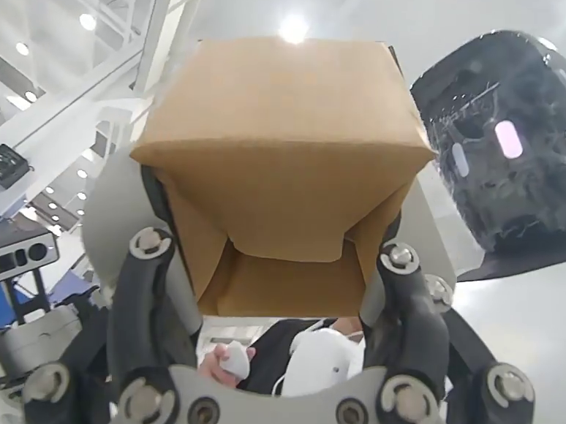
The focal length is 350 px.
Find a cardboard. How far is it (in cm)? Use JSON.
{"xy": [284, 156], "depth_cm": 9.2}
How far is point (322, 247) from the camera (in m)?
0.13
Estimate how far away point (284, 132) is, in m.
0.09
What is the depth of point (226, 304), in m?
0.13
